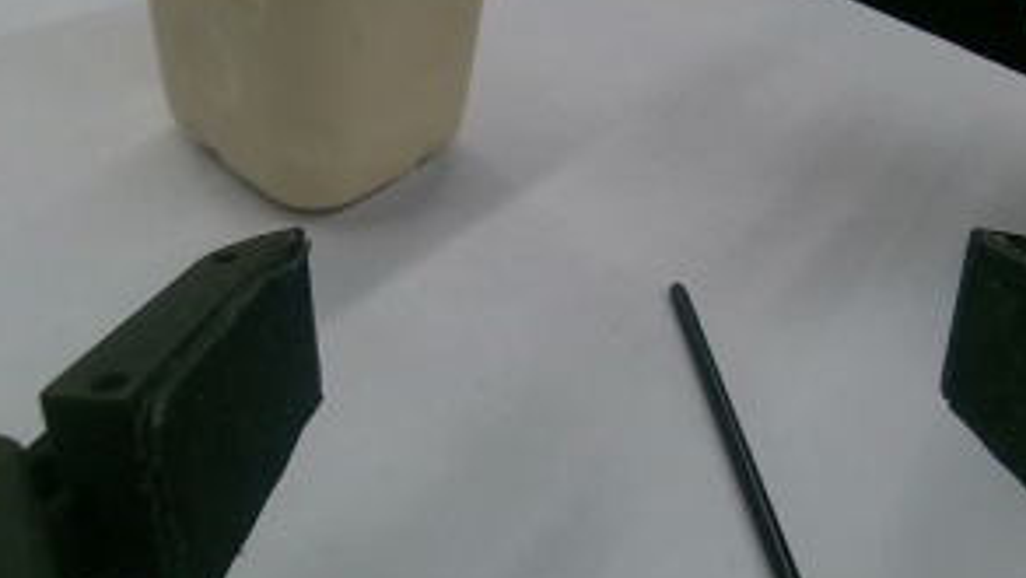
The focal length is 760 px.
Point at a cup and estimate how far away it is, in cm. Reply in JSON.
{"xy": [316, 5], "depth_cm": 19.2}
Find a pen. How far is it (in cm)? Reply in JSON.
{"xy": [744, 474], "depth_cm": 20.7}
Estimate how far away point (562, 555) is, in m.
0.183
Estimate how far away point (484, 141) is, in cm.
29.6
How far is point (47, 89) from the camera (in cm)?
26.7
